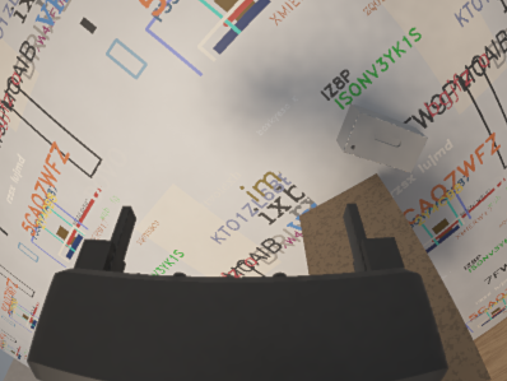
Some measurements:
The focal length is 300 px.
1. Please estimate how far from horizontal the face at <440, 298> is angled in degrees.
90 degrees
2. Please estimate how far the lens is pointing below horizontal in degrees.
59 degrees
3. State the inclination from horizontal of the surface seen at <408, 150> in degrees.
0 degrees
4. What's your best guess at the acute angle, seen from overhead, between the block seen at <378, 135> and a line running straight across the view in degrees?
15 degrees
